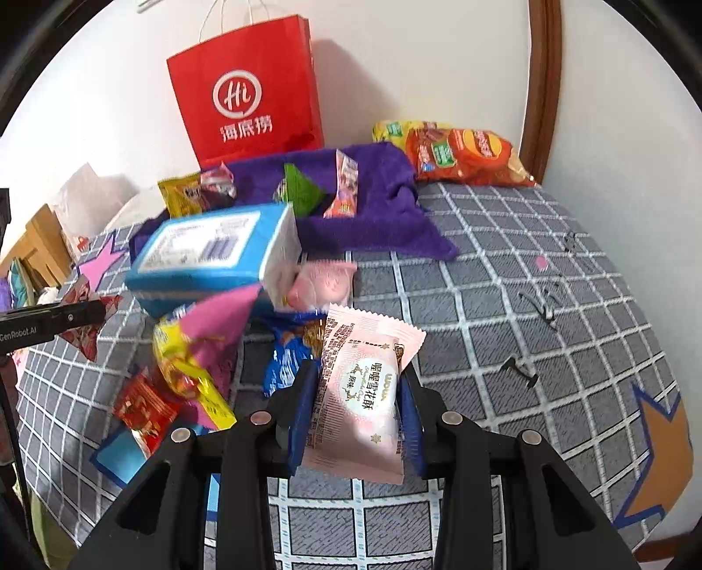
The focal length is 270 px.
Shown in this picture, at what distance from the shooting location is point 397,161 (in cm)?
32.2

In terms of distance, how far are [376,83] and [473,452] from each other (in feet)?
1.868

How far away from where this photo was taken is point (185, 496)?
0.043 meters

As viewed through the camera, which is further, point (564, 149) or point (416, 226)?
point (564, 149)

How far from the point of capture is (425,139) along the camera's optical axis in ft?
1.087

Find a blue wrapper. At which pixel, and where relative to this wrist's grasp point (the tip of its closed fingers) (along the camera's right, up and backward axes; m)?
[289, 350], offset (-0.044, 0.003, -0.039)

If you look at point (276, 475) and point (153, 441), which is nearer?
point (276, 475)

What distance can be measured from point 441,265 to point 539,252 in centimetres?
12.3

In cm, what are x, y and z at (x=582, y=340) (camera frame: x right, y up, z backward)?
(19.3, -3.5, -17.0)

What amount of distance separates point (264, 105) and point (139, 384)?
1.327ft

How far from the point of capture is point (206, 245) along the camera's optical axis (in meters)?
0.188

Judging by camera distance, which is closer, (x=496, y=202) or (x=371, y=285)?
(x=371, y=285)

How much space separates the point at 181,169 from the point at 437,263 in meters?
0.611

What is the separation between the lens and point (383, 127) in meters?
0.399

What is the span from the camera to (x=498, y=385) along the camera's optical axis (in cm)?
16.0

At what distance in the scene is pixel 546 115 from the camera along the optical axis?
1.228 ft

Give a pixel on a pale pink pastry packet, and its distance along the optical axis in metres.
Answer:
(363, 364), 0.110 metres

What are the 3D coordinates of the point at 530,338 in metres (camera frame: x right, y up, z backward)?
(0.136, -0.031, -0.179)

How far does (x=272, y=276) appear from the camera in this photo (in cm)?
18.3
